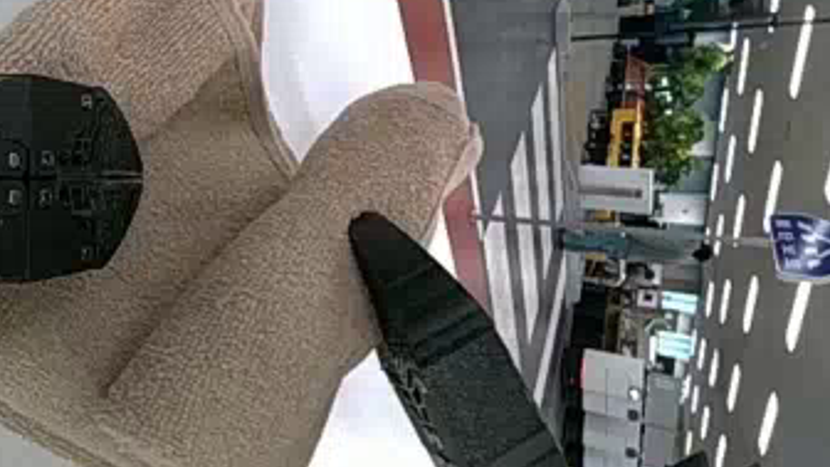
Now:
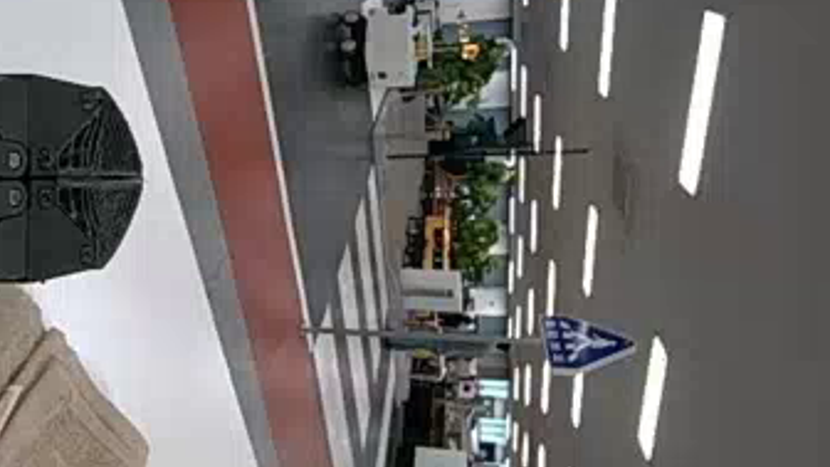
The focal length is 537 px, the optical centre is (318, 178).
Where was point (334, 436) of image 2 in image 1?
[501, 324]
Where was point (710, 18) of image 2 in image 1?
out of view
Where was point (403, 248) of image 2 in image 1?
[583, 143]
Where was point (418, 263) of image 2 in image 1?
[601, 160]
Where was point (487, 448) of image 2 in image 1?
[665, 361]
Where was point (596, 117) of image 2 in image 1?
out of view
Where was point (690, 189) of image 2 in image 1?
out of view
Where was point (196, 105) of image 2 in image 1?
out of view
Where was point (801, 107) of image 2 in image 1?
out of view
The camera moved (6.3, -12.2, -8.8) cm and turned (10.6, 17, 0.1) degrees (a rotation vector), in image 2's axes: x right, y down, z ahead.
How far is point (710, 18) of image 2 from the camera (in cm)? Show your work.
Same point in image 1: out of view, so can't triangulate
Estimated depth ~ 346.9 cm
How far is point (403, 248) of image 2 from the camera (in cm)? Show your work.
Same point in image 1: (583, 143)
Lens distortion: small
Without the rotation = (583, 143) rotated by (-10.6, -17, -0.1) degrees = (406, 242)
Parallax in y = 242 - 248 = -6 px, too small to triangulate
Estimated depth ~ 912.7 cm
